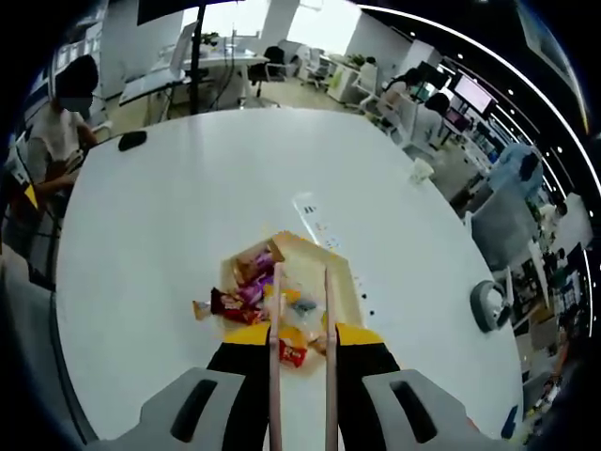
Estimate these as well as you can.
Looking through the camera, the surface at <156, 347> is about 0.187m away.
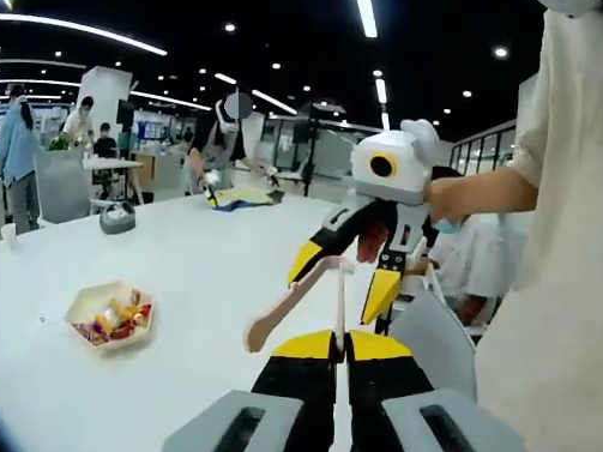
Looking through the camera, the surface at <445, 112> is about 4.180m away.
